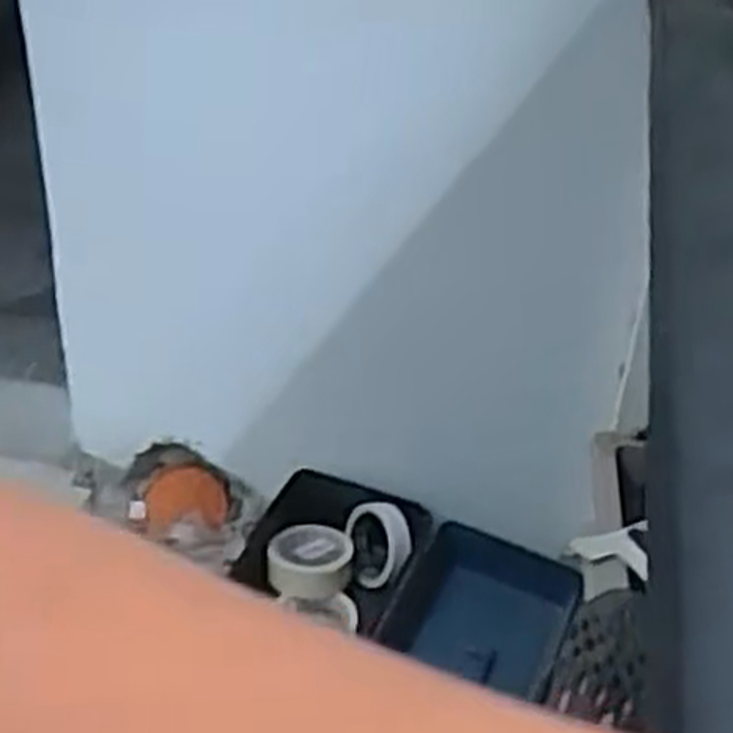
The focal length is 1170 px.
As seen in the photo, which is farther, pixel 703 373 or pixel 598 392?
pixel 598 392

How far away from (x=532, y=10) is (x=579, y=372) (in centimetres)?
45.8

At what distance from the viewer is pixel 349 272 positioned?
166.6 centimetres

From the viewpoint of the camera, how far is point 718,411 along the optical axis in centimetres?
44.4

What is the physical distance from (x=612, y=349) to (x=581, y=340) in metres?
0.038

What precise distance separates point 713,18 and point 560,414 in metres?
0.586

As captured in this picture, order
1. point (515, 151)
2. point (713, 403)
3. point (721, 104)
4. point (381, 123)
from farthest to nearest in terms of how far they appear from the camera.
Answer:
point (381, 123) → point (515, 151) → point (721, 104) → point (713, 403)

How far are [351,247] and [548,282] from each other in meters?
0.470

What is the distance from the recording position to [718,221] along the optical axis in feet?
1.796

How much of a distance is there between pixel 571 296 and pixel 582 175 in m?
0.164

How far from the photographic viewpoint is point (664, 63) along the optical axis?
29.36 inches

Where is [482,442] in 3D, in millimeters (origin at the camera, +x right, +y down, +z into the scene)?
(141, 92, 1410)

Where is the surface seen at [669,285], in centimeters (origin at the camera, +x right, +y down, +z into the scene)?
(13.7, -3.7, 52.0)

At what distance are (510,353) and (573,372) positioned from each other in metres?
0.087

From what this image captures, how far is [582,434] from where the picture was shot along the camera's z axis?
1.280 m

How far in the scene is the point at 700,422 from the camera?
44.7cm

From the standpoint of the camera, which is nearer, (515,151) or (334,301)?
(515,151)

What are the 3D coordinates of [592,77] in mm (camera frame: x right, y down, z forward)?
(190, -243, 972)

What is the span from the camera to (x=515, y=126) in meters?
1.035

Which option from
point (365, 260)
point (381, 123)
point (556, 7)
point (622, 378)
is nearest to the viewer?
point (556, 7)

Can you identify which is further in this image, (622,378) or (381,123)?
(381,123)

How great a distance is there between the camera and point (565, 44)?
96.1 cm

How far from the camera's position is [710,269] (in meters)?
0.510
